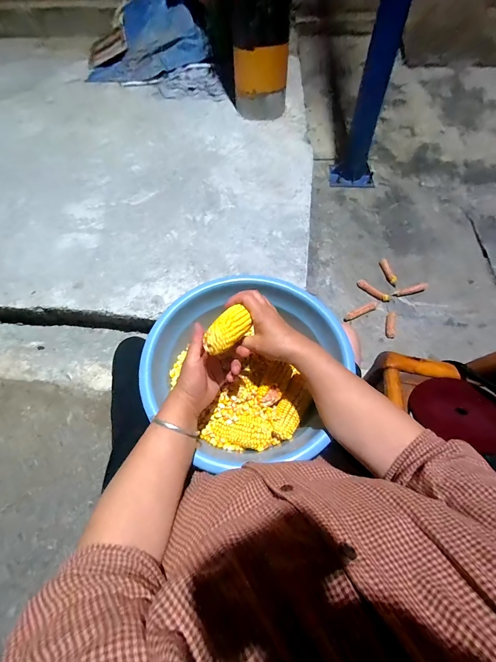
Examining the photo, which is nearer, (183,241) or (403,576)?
(403,576)

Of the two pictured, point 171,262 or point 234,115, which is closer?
point 171,262

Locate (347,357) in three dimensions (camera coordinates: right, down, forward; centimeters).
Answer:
(16.9, 4.5, 47.8)

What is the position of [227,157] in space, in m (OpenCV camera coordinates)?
(-0.124, -1.042, 1.686)

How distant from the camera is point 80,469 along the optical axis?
2.875 ft

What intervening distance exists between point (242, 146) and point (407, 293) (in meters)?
1.337

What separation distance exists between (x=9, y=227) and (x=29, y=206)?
168 millimetres

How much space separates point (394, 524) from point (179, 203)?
1.533 metres

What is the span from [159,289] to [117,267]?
0.820 feet

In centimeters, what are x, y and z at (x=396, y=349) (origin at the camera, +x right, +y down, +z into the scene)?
(59.1, 7.3, 111.5)

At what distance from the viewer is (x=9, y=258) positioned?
123.5 centimetres

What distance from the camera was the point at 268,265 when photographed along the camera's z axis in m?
1.194

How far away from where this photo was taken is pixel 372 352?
1122 mm

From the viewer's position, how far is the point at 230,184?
4.966ft

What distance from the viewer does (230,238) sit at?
51.23 inches

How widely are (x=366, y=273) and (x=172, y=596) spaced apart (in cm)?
137.9

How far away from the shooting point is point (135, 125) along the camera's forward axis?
5.846 feet

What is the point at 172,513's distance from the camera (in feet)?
1.036

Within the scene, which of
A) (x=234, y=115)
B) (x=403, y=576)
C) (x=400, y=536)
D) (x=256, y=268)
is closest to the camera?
(x=403, y=576)

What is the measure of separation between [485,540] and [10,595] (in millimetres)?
1075

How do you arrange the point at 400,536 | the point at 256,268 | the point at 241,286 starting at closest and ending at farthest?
the point at 400,536 < the point at 241,286 < the point at 256,268

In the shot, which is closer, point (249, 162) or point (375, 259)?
point (375, 259)

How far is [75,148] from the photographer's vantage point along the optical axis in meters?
1.658
